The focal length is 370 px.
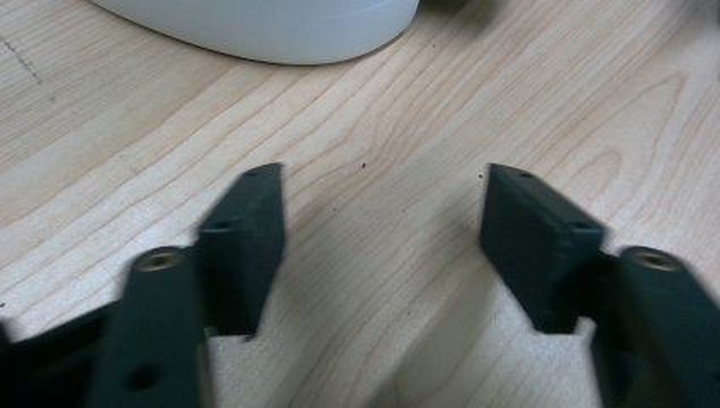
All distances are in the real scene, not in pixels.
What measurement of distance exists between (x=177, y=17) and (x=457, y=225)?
12.0 cm

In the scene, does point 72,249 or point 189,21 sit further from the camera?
point 189,21

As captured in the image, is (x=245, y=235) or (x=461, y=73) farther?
(x=461, y=73)

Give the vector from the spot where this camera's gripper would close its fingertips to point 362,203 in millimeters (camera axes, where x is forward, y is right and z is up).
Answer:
(6, -4, -4)

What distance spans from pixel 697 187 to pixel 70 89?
0.217m

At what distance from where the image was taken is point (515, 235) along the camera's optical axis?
0.082 metres

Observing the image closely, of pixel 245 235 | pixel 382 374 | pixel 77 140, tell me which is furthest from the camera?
pixel 77 140

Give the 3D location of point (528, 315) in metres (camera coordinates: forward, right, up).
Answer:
(0.079, 0.036, -0.024)

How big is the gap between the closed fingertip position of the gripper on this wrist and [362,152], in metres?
0.019

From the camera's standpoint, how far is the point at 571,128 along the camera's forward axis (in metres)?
0.128

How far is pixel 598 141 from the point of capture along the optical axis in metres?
0.125

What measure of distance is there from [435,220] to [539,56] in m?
0.084

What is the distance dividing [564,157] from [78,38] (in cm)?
18.6

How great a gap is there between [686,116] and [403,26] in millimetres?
107

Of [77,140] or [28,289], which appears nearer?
[28,289]

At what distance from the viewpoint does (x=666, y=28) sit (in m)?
0.151

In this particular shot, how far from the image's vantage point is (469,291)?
10.2 cm

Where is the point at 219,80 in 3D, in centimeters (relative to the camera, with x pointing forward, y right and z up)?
(13.5, -5.1, 4.5)

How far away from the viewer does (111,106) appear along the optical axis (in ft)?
0.423

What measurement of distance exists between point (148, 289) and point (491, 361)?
0.081 m

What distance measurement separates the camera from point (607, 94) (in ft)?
0.441

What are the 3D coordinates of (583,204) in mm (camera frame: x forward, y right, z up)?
(114, 70, 0)

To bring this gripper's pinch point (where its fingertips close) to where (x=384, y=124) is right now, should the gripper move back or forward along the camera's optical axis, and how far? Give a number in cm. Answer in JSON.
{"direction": "forward", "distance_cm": 1.9}

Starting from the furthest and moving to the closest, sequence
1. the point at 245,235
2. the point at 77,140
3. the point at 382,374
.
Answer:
the point at 77,140, the point at 382,374, the point at 245,235

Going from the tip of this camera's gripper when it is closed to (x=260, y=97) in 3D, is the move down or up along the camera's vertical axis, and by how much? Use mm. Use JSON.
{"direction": "up", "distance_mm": 33}

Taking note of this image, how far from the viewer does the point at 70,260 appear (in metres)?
0.104

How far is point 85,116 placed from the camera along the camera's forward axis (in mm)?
127
